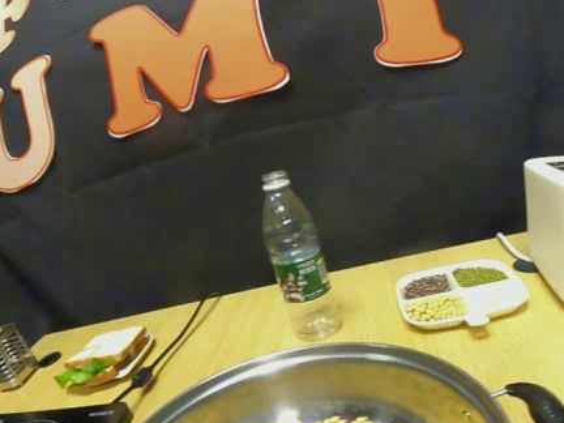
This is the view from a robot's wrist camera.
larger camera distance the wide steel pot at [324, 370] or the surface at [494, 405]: The wide steel pot at [324, 370].
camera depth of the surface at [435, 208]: 0.711m.
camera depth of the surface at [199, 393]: 0.287m.
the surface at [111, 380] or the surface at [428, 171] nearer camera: The surface at [111, 380].
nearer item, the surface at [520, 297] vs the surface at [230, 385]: The surface at [230, 385].
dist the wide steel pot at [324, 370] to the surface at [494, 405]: 0.144m.
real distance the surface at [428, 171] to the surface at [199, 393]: 0.573m.
